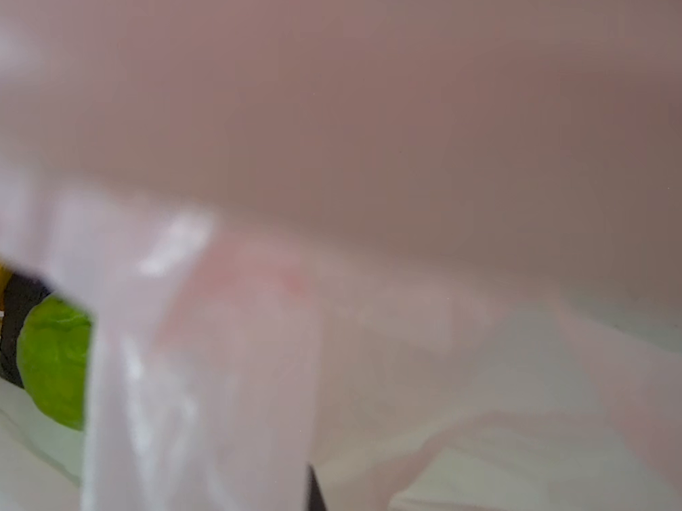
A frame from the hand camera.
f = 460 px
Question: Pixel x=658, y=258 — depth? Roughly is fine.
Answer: 15 centimetres.

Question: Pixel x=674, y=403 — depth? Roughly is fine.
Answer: 14 centimetres.

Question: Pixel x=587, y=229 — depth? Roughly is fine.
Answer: 15 centimetres.

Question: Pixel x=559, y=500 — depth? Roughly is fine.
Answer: 15 centimetres.

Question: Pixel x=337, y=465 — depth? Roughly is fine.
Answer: 16 centimetres.

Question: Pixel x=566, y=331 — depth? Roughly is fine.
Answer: 15 centimetres.

